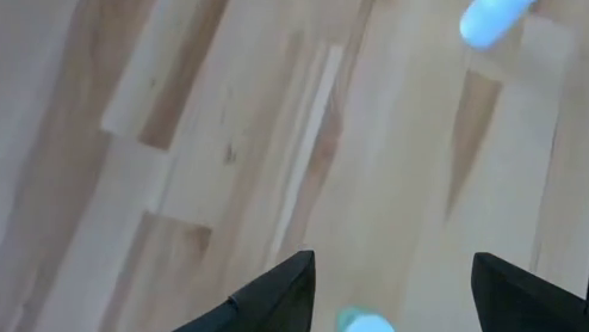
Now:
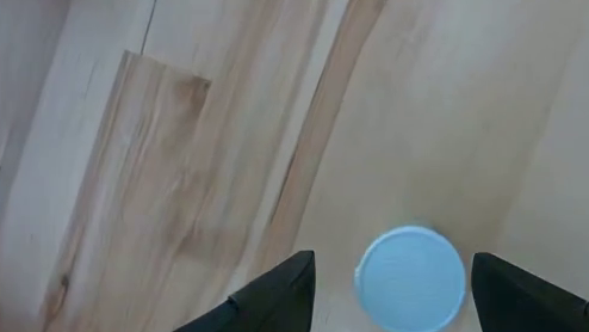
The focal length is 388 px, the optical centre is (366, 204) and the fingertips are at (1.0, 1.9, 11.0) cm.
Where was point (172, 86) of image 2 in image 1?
[183, 234]
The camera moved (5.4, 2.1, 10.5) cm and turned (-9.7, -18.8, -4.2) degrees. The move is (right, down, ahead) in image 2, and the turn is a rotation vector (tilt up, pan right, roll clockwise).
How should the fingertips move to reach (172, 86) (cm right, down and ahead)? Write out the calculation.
In image 1: (183, 234)
Lens distortion: small
Corrected for the turn = (183, 234) rotated by (9.7, 18.8, 4.2) degrees = (323, 160)
Shift in x = 323 - 172 = 151 px
Pixels from centre = 323 - 366 = -43 px
Depth = (focal length · move right - pixels from centre · move ahead) / shift = (388 · 5.4 - (-43) · 10.5) / 151 = (2095.2 - (-451.5)) / 151 = 2546.7 / 151 = 16.9 cm
Right of the camera = (x - centre x) · depth / focal length = (172 - 366) · 16.9 / 388 = -8.4 cm
Down from the camera = (y - centre y) · depth / focal length = (86 - 204) · 16.9 / 388 = -5.1 cm
From the fingertips = (right, down, depth) - fingertips = (-8.4, -5.1, 16.9) - (1.0, 1.9, 11.0) = (-9.4, -7.0, 5.9) cm
Is that point where the fingertips would close? no
